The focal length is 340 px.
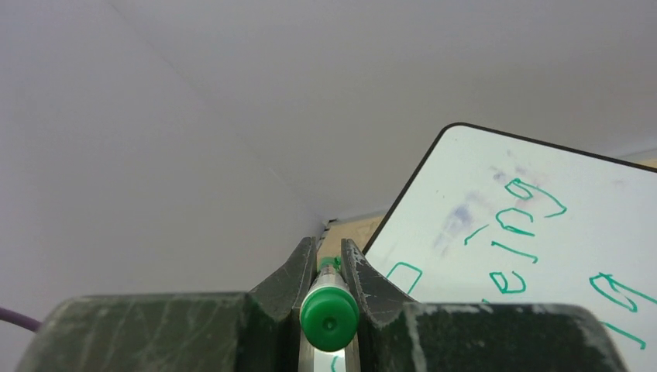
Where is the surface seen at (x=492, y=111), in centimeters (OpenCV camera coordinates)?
(23.9, -11.9, 50.8)

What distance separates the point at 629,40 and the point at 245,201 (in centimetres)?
70.7

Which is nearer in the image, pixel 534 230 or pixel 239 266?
pixel 534 230

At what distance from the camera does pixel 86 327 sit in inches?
1.35

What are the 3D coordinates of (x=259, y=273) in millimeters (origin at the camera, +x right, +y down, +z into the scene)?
(-172, 189, 770)

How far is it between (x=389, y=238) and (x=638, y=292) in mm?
219

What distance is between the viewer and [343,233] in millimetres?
800

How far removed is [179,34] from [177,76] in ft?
0.35

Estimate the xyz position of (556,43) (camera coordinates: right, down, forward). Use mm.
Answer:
(276, -183, 413)

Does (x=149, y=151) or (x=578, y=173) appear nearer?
(x=578, y=173)

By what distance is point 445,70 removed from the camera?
1.616ft

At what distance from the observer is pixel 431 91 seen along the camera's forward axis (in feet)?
1.72

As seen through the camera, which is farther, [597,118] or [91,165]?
[91,165]

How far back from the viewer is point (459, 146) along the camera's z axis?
42.1cm

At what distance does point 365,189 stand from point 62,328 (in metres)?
0.73

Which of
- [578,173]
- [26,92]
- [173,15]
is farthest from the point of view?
[173,15]

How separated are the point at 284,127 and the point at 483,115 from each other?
0.39 meters

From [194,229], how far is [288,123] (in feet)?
0.96

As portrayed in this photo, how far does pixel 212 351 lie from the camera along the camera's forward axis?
0.109 ft

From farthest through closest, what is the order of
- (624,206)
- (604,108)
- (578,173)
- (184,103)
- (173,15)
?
1. (184,103)
2. (173,15)
3. (604,108)
4. (578,173)
5. (624,206)

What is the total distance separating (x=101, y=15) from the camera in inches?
25.48

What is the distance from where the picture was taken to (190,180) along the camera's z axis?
70.6 cm

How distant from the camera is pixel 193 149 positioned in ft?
2.37
